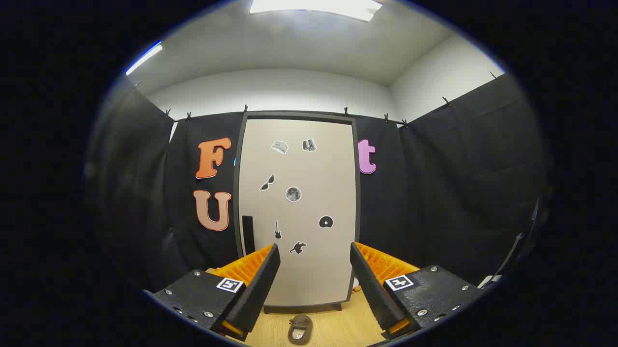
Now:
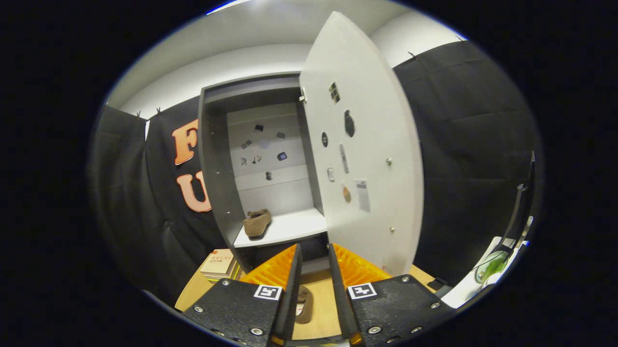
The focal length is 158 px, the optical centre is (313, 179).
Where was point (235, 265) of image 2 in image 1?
hidden
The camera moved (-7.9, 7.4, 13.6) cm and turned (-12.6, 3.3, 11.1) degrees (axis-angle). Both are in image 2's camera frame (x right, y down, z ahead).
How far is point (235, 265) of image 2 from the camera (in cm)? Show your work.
Same point in image 1: hidden, so can't triangulate
Estimated depth ≈ 58.2 cm
